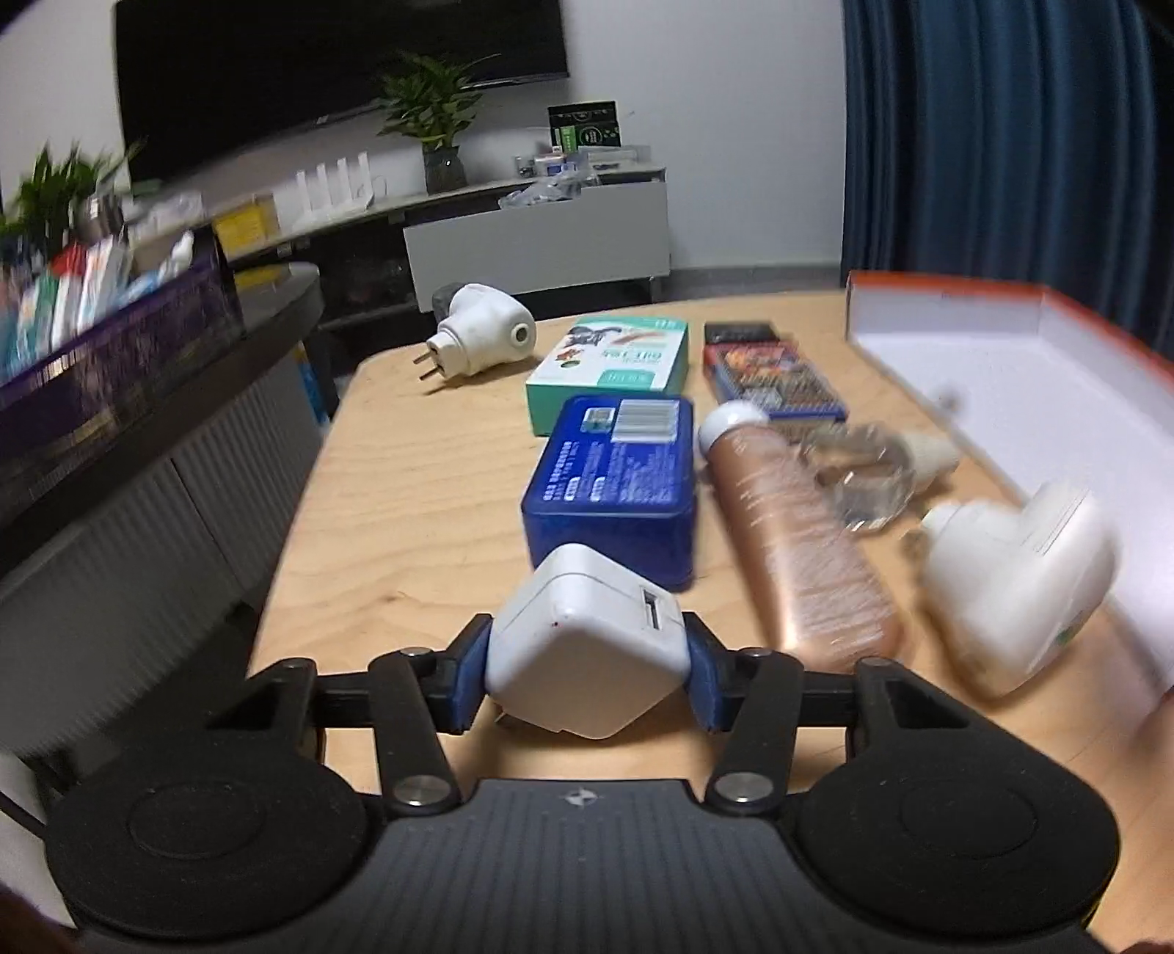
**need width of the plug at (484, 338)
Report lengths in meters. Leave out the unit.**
0.067

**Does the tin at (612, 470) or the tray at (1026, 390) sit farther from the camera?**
tray

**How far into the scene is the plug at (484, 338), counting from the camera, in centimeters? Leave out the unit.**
32.4

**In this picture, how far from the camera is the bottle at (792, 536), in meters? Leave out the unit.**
0.172

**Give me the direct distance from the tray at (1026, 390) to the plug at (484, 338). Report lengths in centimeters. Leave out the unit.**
37.4

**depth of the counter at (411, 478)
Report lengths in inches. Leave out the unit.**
10.3

